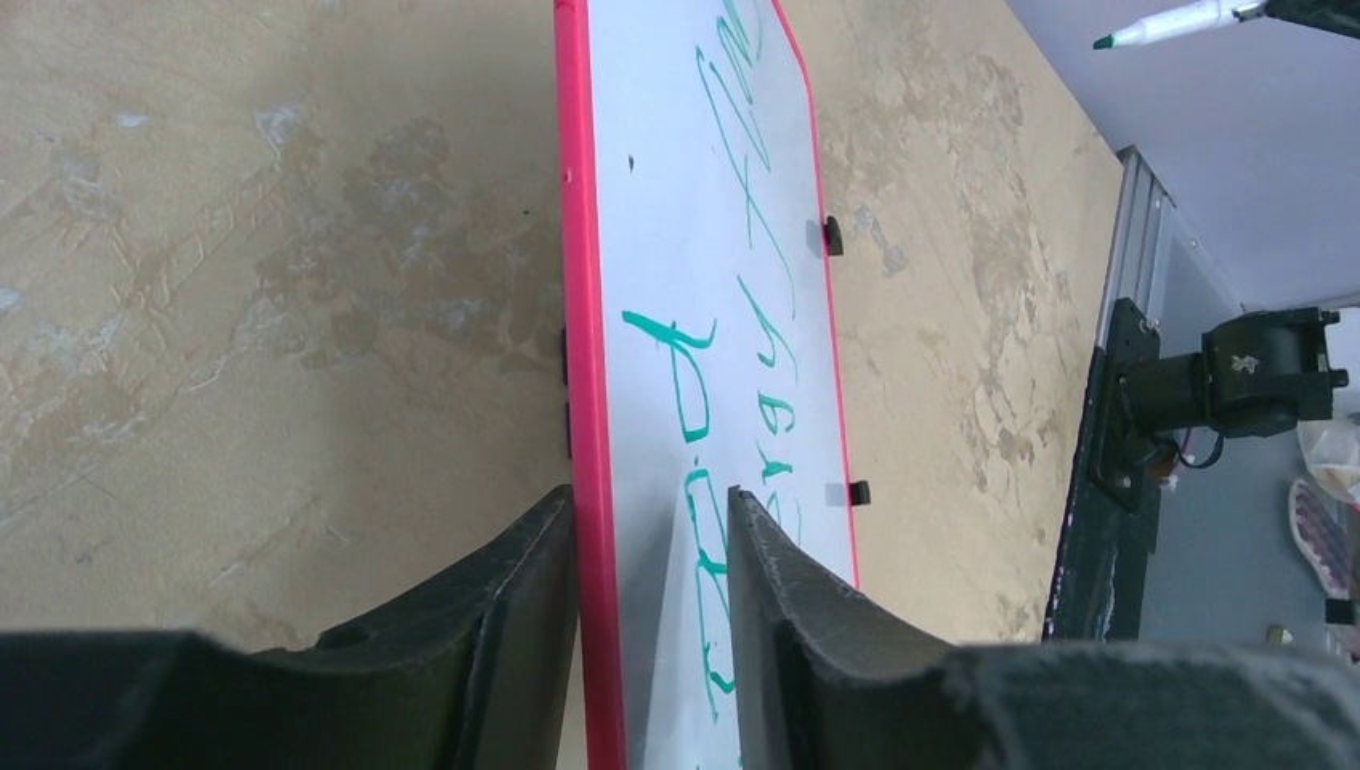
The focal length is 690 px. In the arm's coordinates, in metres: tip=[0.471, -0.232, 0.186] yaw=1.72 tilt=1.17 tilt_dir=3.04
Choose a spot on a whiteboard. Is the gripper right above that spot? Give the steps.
Whiteboard: pixel (706, 400)
Going straight down, the gripper lands at: (653, 504)
Gap right in the picture ~ 0.028 m
Gap up in the picture ~ 0.031 m
Picture right, in the arm's axes = (cos(yaw), sin(yaw)) = (cos(1.72), sin(1.72)) = (-0.149, 0.989)
Picture up, in the arm's axes = (-sin(yaw), cos(yaw)) = (-0.989, -0.149)
Move = gap right * picture right + gap up * picture up = 0.028 * (-0.149, 0.989) + 0.031 * (-0.989, -0.149) = (-0.035, 0.023) m
Goal = tip + move = (0.471, -0.232) + (-0.035, 0.023) = (0.436, -0.209) m
Length of the move = sqrt((-0.035)**2 + 0.023**2) = 0.042 m
Lined up (within 0.02 m)? 0.042 >= 0.02, so no
